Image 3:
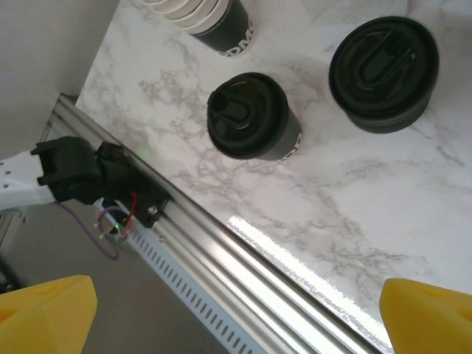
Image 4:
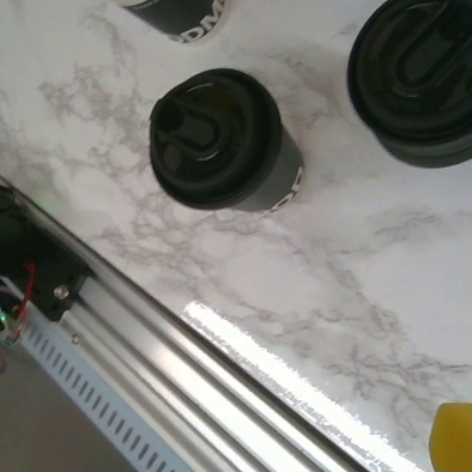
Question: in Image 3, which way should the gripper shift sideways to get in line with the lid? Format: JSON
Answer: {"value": "right"}

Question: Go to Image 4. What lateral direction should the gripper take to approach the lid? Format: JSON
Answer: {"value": "right"}

